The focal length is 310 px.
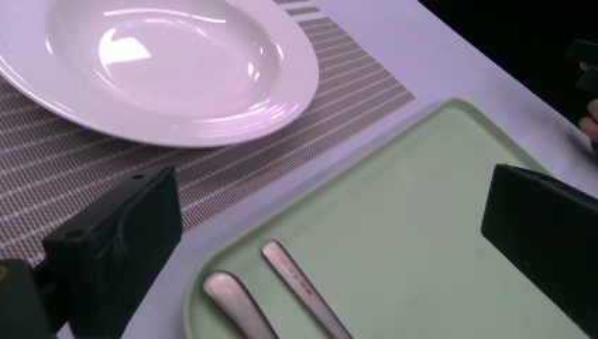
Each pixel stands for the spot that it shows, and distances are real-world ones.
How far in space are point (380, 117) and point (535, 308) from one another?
7.88 inches

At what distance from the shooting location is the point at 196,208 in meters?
0.183

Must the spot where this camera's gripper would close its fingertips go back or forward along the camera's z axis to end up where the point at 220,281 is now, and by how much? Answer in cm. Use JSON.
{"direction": "forward", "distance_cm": 4.3}

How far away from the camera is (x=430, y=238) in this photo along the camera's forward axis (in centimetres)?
23.3

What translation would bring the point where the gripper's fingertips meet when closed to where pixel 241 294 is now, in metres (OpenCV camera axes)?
(-0.039, 0.061, 0.043)

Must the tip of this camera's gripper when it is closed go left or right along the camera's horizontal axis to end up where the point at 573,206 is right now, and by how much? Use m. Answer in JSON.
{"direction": "right", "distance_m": 0.053}

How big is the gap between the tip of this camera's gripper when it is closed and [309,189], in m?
0.094

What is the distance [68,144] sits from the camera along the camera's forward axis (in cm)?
17.6

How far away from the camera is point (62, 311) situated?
55 mm

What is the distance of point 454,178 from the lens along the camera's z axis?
28.6 cm

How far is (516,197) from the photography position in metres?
0.084

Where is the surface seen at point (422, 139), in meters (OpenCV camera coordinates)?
(0.123, -0.030, 0.304)

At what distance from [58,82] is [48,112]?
31 millimetres

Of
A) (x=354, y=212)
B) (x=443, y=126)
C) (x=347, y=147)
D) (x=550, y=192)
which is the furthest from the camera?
(x=443, y=126)

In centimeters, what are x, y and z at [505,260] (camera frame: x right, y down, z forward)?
(16.9, 7.4, 24.9)

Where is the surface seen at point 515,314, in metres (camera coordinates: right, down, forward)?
(0.158, 0.106, 0.222)

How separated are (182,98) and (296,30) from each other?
0.400 feet

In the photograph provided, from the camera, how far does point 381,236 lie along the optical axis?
0.216 metres

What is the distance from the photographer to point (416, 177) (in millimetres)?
268

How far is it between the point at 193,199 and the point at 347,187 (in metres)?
0.110

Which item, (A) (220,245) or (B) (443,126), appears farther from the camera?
(B) (443,126)

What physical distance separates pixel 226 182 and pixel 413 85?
275mm

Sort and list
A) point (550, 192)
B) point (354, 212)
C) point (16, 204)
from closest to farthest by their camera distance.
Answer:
point (550, 192)
point (16, 204)
point (354, 212)

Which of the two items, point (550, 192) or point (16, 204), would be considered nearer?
point (550, 192)

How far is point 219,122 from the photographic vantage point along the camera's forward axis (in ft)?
0.626

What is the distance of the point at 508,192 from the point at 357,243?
12.9 centimetres

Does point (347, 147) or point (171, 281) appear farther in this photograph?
point (347, 147)
